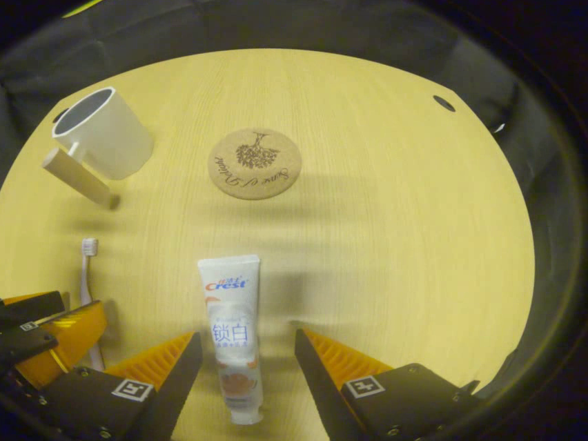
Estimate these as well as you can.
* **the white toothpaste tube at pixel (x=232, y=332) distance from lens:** 141 millimeters
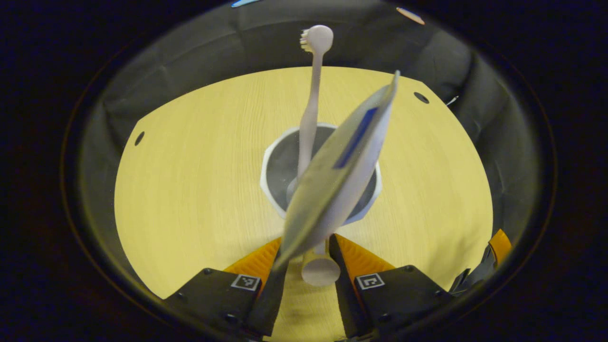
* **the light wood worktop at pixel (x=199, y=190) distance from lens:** 207 millimeters
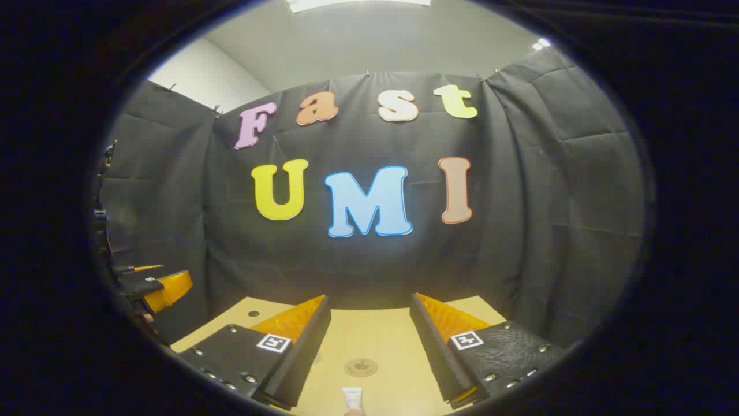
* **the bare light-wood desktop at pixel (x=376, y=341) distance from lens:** 486 millimeters
